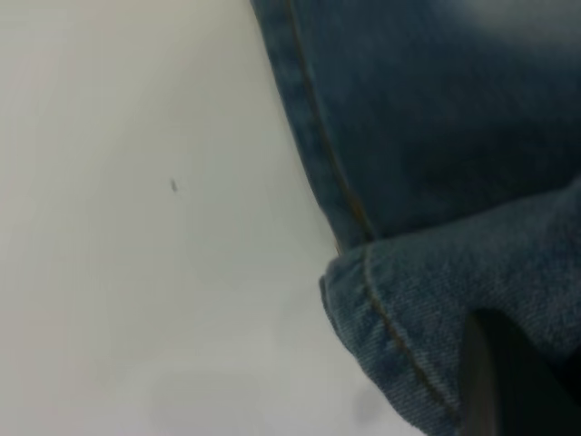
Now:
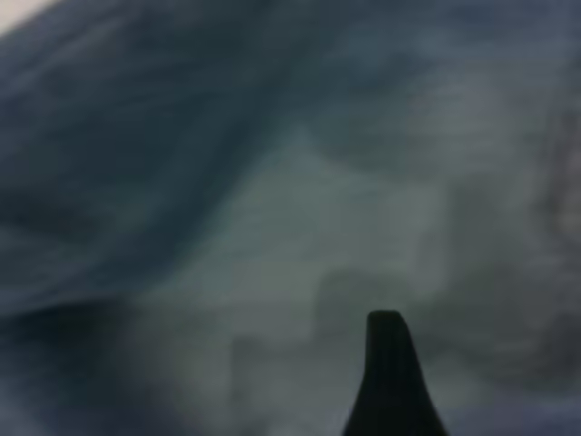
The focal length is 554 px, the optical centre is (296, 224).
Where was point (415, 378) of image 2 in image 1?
on the gripper
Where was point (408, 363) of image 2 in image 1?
on the gripper
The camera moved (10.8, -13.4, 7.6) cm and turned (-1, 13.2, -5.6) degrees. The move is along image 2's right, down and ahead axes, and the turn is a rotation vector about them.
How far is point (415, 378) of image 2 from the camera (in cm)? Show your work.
Match in image 1: it moves with the camera, so can't triangulate
Depth by eye ≈ 9.7 cm
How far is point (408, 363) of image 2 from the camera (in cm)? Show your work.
Match in image 1: it moves with the camera, so can't triangulate
Depth by eye ≈ 10.2 cm
